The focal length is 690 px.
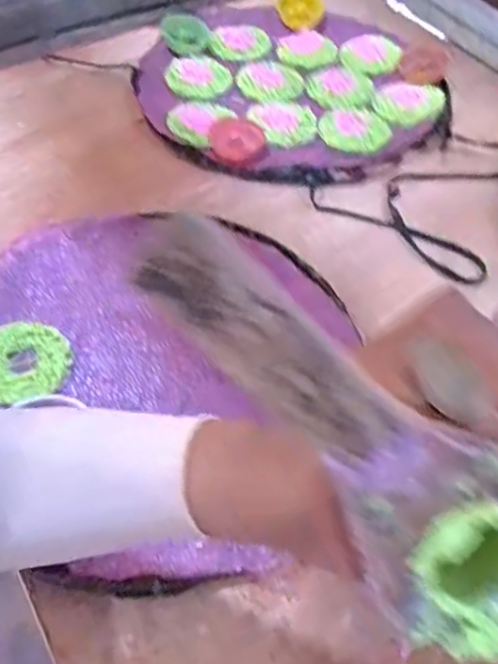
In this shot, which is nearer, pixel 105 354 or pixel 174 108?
pixel 105 354

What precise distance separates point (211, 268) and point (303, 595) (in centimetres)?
38.1

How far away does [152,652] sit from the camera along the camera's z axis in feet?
1.522

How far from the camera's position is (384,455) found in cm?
19.7

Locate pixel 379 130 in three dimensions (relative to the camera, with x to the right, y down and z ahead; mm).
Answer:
(151, -234, 785)

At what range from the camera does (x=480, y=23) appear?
1.105 m

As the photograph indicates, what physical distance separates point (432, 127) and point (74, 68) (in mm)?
454

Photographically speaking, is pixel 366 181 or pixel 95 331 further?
pixel 366 181

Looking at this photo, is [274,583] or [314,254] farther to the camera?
[314,254]

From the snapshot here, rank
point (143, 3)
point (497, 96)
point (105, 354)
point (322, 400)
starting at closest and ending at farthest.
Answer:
1. point (322, 400)
2. point (105, 354)
3. point (497, 96)
4. point (143, 3)

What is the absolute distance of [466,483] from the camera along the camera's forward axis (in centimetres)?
20.3

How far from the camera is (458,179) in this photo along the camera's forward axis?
73.9cm

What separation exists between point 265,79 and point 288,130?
4.45 inches

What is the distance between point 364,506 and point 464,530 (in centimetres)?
3.0

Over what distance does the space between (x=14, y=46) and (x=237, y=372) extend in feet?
3.762

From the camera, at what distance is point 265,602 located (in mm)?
487

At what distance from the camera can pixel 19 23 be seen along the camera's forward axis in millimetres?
1132

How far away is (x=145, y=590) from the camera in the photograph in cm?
48.1

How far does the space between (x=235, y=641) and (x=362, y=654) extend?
0.085m

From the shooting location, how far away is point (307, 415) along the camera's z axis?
0.191 m

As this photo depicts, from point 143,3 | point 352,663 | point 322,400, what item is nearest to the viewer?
point 322,400

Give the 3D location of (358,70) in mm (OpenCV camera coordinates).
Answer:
(138, -331, 852)

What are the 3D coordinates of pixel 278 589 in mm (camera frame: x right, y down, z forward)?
(20, 178, 492)
